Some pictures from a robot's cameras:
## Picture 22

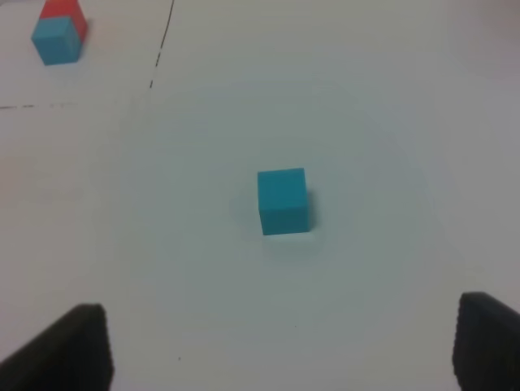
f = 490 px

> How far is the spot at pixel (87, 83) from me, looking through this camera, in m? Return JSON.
{"value_m": 0.585}
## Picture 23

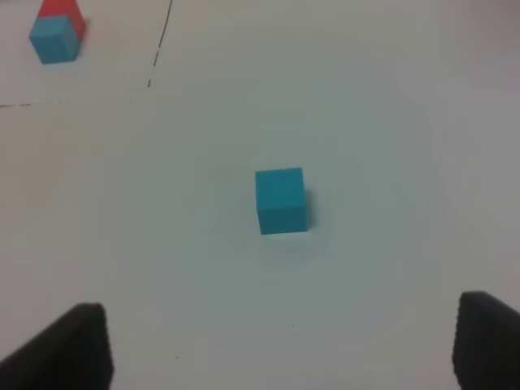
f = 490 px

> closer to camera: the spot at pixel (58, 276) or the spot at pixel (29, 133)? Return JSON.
{"value": "spot at pixel (58, 276)"}
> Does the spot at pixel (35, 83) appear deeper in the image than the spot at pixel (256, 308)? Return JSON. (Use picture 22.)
{"value": true}
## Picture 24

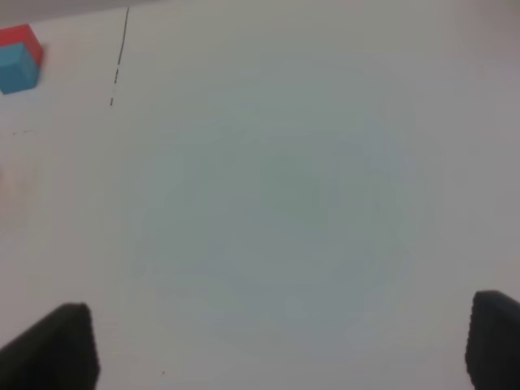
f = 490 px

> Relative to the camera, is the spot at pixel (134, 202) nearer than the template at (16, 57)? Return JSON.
{"value": true}
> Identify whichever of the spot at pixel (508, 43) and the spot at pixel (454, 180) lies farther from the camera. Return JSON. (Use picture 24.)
{"value": "spot at pixel (508, 43)"}
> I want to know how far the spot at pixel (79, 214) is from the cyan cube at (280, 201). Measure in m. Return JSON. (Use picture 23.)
{"value_m": 0.195}
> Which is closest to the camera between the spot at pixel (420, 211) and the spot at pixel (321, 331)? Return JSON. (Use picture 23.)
{"value": "spot at pixel (321, 331)"}
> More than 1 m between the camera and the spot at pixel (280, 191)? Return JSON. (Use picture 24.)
{"value": false}
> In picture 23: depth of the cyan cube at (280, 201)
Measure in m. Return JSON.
{"value_m": 0.407}
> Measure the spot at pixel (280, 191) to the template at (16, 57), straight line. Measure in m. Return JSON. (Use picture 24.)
{"value_m": 0.365}
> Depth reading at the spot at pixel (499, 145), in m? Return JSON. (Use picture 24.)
{"value_m": 0.467}
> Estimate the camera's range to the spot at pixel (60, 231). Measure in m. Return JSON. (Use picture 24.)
{"value_m": 0.467}
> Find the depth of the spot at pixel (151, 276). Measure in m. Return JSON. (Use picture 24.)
{"value_m": 0.426}
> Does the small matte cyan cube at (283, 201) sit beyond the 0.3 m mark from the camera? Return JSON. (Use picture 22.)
{"value": true}
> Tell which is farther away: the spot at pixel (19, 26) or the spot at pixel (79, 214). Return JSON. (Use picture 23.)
{"value": "spot at pixel (19, 26)"}
